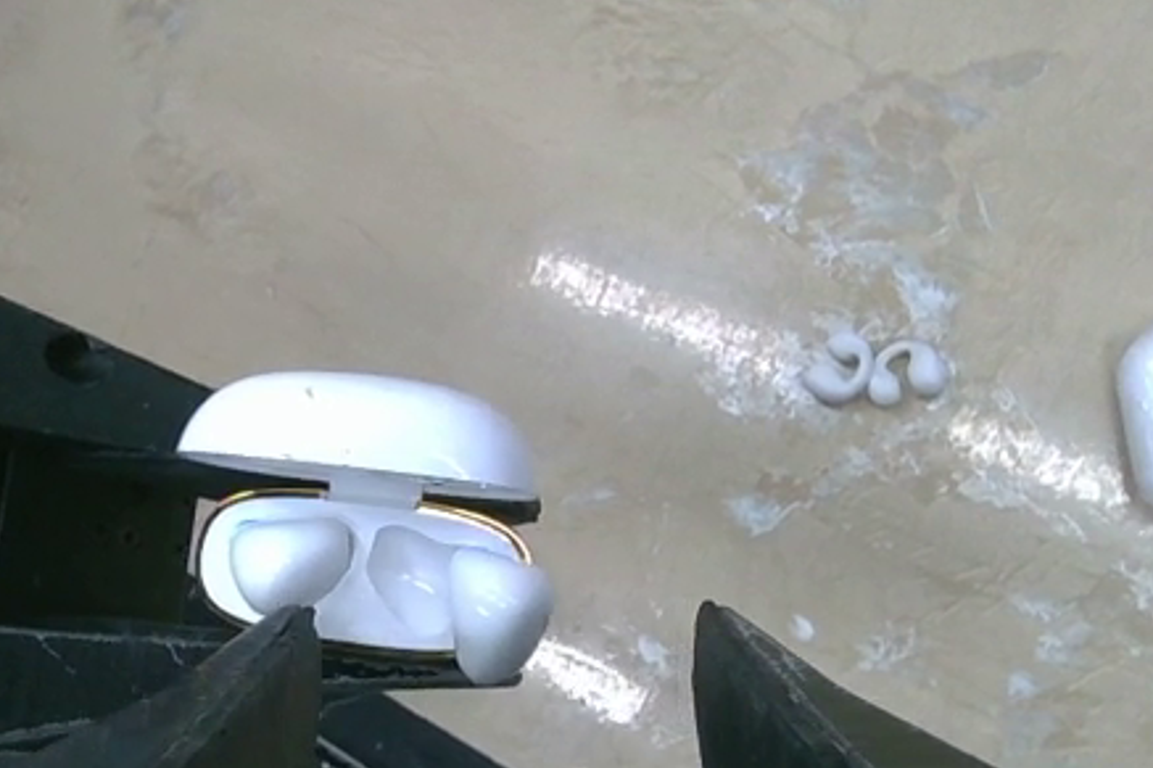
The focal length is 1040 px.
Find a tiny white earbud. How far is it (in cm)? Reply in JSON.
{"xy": [288, 560], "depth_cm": 15.0}
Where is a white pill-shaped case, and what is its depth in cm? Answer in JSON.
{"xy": [381, 539], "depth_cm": 15.4}
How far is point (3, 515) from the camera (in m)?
0.172
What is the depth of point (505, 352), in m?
0.455
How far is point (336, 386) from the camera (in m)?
0.143
